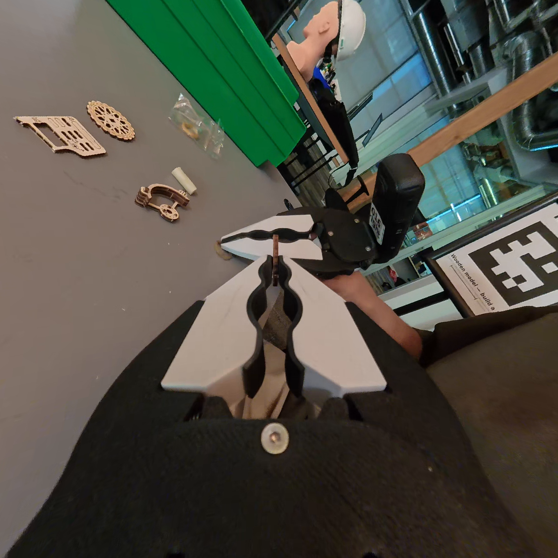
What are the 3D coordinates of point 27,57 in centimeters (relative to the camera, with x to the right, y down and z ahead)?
(-17.3, -15.2, 16.1)

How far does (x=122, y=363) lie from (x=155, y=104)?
271 millimetres

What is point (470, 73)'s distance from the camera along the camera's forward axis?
12.745 feet

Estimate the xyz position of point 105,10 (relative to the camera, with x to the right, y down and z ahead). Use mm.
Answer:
(-191, -296, 258)

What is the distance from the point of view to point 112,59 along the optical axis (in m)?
0.231

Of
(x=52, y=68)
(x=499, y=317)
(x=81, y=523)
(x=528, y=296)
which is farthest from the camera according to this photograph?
(x=528, y=296)

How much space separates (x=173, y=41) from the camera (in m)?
0.287

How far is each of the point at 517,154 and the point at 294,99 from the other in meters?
4.264

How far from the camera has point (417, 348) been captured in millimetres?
360

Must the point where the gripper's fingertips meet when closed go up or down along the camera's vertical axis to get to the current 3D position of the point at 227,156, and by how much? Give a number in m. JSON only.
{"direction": "up", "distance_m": 0.161}

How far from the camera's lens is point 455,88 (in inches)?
182.23

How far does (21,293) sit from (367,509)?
0.507 ft

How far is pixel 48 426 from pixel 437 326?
43.9cm

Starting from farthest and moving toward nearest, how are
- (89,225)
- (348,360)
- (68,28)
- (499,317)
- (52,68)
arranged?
(499,317), (68,28), (52,68), (89,225), (348,360)

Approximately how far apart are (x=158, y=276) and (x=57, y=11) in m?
0.253

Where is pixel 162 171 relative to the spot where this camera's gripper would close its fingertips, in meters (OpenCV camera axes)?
(-0.108, -0.086, 0.066)

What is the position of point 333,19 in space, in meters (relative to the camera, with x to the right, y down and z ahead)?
(0.273, -1.292, 1.166)

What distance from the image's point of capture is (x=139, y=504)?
41 mm

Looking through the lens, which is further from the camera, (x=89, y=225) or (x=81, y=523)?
(x=89, y=225)

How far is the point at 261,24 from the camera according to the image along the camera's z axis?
2399mm

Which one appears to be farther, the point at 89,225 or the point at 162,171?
the point at 162,171

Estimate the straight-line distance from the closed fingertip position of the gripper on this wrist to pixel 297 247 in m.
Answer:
0.088

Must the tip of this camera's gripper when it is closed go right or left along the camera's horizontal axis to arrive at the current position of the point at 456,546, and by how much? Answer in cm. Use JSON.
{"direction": "right", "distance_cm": 2.8}

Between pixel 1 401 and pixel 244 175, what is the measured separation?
0.336 m

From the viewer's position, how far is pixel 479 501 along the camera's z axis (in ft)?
0.147

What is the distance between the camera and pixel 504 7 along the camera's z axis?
2660mm

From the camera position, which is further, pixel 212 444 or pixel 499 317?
pixel 499 317
